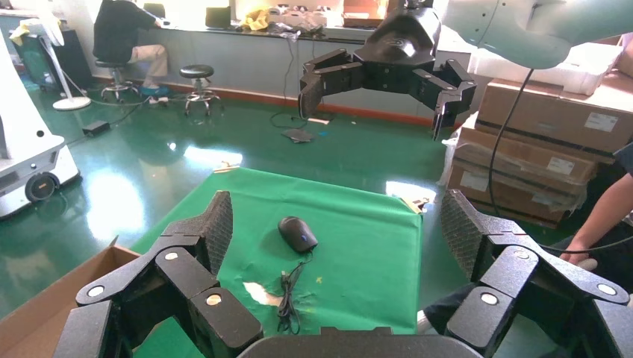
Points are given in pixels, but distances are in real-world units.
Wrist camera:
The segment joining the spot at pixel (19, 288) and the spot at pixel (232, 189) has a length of 47.1 inches.
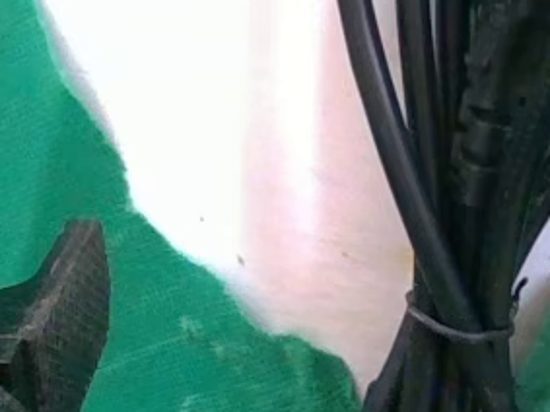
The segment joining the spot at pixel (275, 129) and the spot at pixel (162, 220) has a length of 1.5 inches.
